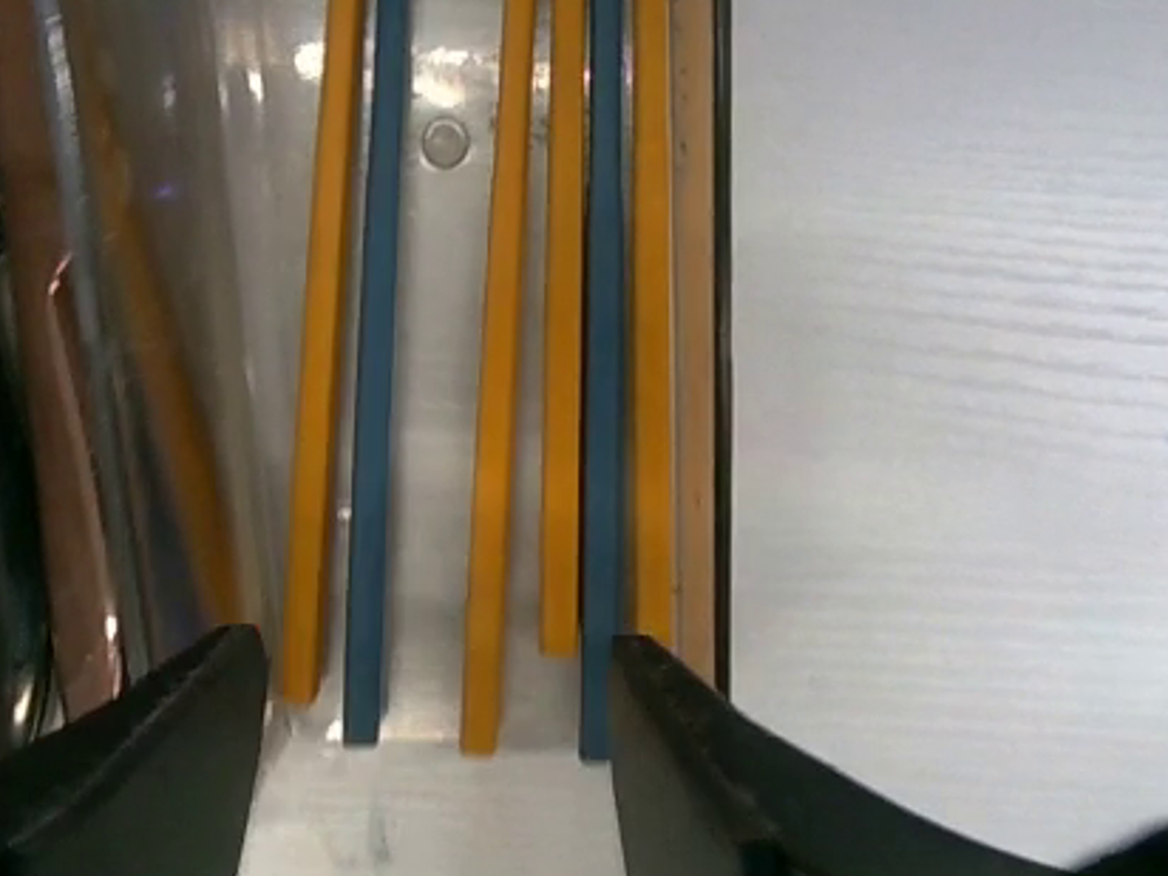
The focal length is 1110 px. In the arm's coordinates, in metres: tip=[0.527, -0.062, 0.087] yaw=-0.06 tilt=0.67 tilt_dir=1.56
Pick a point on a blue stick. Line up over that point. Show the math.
Blue stick: pixel (369, 480)
Spot straight below the gripper: (460, 560)
Gap right in the picture ≈ -0.016 m
Gap up in the picture ≈ 0.014 m
Picture right, in the arm's axes = (cos(yaw), sin(yaw)) = (cos(-0.06), sin(-0.06)) = (0.998, -0.060)
Picture up, in the arm's axes = (-sin(yaw), cos(yaw)) = (0.060, 0.998)
Move = gap right * picture right + gap up * picture up = -0.016 * (0.998, -0.060) + 0.014 * (0.060, 0.998) = (-0.015, 0.015) m
New position = tip + move = (0.527, -0.062) + (-0.015, 0.015) = (0.512, -0.047) m
Distance to move = sqrt((-0.015)^2 + 0.015^2) = 0.021 m
Lined up before the move (within 0.02 m)? 0.021 >= 0.02, so no
